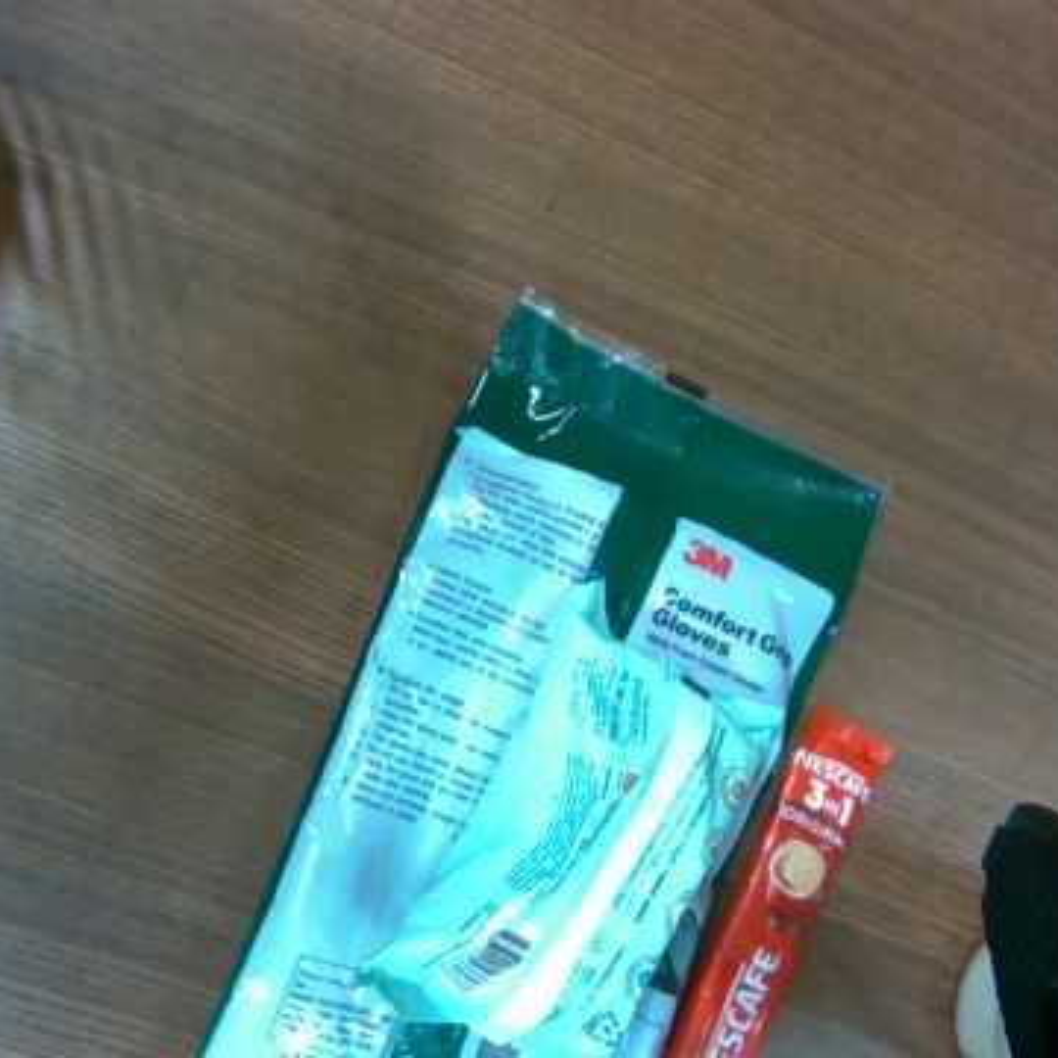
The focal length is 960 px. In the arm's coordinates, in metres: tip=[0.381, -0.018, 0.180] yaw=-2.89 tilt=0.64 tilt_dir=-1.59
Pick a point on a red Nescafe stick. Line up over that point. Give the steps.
Red Nescafe stick: at (739, 985)
Where the gripper would land: (360, 745)
Offset right in the image ≈ 0.116 m
Offset up in the image ≈ -0.072 m
Image right, in the arm's axes = (cos(yaw), sin(yaw)) = (cos(-2.89), sin(-2.89)) = (-0.969, -0.249)
Image up, in the arm's axes = (-sin(yaw), cos(yaw)) = (0.249, -0.969)
Move = offset right * image right + offset up * image up = 0.116 * (-0.969, -0.249) + (-0.072) * (0.249, -0.969) = (-0.130, 0.041) m
New position = tip + move = (0.381, -0.018) + (-0.130, 0.041) = (0.251, 0.023) m
Length of the move = sqrt((-0.130)^2 + 0.041^2) = 0.136 m
Lined up before moving (within 0.02 m)? 0.136 >= 0.02, so no
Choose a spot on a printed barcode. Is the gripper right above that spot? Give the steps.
Printed barcode: at (471, 971)
Where the gripper would land: (360, 745)
Offset right in the image ≈ 0.028 m
Offset up in the image ≈ -0.055 m
Image right, in the arm's axes = (cos(yaw), sin(yaw)) = (cos(-2.89), sin(-2.89)) = (-0.969, -0.249)
Image up, in the arm's axes = (-sin(yaw), cos(yaw)) = (0.249, -0.969)
Move = offset right * image right + offset up * image up = 0.028 * (-0.969, -0.249) + (-0.055) * (0.249, -0.969) = (-0.041, 0.046) m
New position = tip + move = (0.381, -0.018) + (-0.041, 0.046) = (0.340, 0.028) m
Length of the move = sqrt((-0.041)^2 + 0.046^2) = 0.062 m
Lined up (within 0.02 m)? 0.062 >= 0.02, so no
